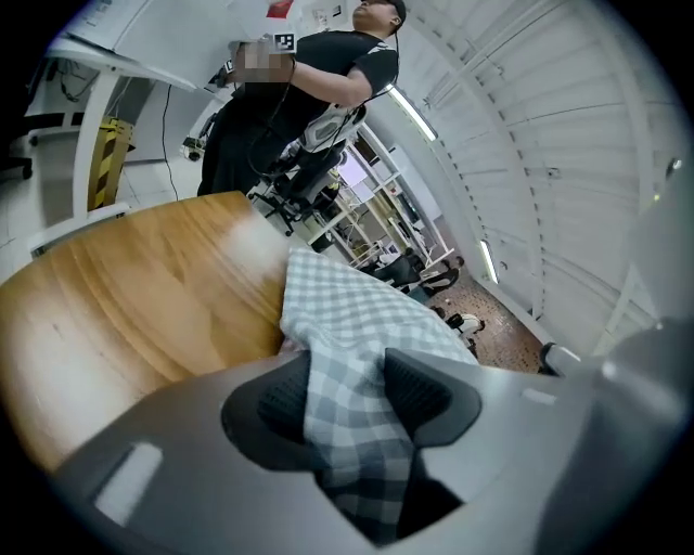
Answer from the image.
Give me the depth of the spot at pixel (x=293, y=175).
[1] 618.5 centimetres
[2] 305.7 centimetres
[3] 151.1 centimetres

[3] 151.1 centimetres

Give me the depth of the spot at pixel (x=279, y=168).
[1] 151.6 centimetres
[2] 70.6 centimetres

[1] 151.6 centimetres

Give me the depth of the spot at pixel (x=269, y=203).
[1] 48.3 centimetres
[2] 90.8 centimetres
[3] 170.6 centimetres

[3] 170.6 centimetres

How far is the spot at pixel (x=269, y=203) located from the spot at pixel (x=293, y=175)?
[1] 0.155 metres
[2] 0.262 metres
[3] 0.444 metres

[3] 0.444 metres

